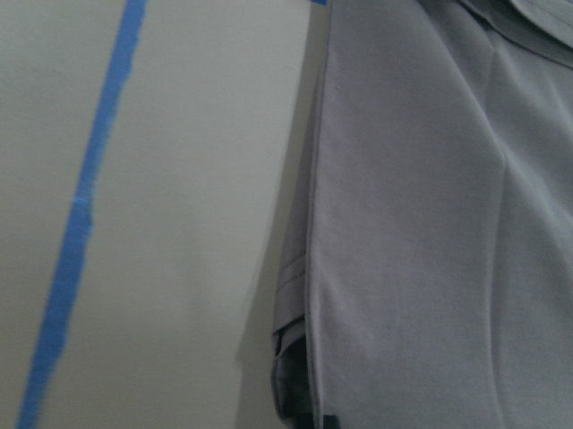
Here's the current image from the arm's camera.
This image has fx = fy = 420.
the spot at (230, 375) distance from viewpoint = 17.5 cm
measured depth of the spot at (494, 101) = 24.9 cm
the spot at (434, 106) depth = 23.3 cm
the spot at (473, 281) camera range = 21.7 cm
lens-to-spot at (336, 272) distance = 19.0 cm
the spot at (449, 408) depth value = 19.3 cm
